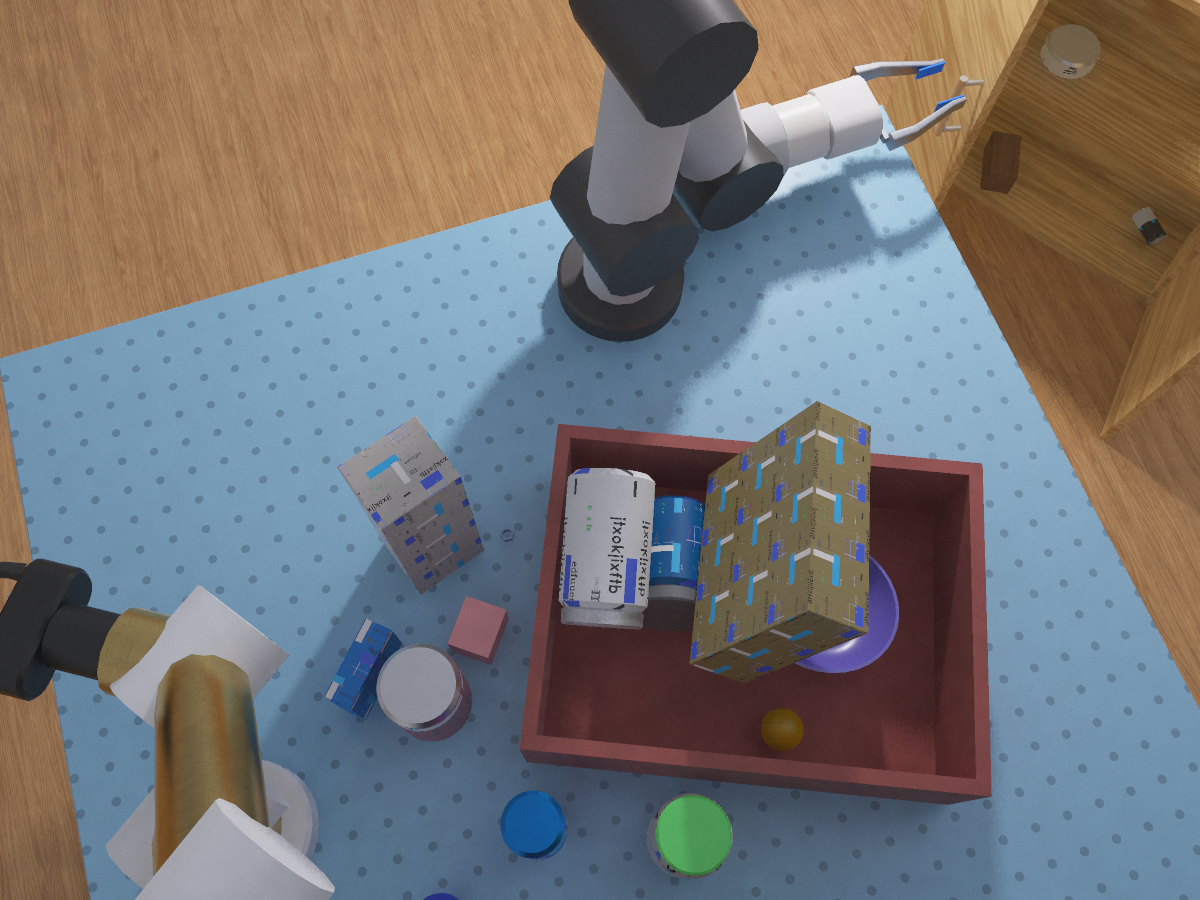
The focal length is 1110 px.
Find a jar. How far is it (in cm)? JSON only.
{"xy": [606, 548], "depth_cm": 95.9}
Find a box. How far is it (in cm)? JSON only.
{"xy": [363, 669], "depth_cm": 101.3}
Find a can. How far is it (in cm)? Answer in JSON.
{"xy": [533, 825], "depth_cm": 91.2}
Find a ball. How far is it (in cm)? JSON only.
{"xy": [782, 729], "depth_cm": 103.1}
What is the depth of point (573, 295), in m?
1.20
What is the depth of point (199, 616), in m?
0.89
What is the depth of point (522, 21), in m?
2.18
